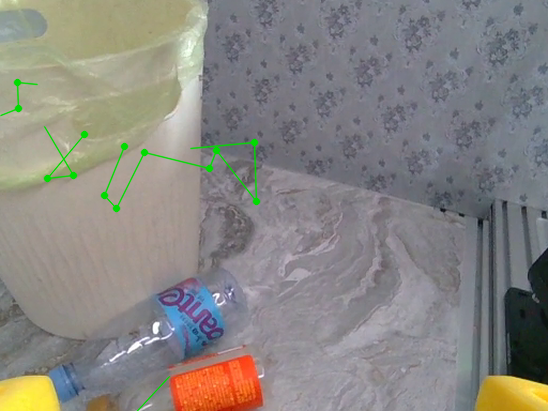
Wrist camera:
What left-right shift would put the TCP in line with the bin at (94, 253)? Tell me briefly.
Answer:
Approximately 14.7 cm left.
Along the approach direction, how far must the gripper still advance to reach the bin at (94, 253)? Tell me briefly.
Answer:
25.3 cm more.
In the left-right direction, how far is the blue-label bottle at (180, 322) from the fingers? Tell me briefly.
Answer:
It's 8.0 cm left.
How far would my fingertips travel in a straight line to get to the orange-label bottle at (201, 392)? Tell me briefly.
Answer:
28.4 cm from the fingertips.
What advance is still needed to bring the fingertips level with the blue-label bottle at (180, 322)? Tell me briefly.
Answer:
Looks like 25.9 cm.
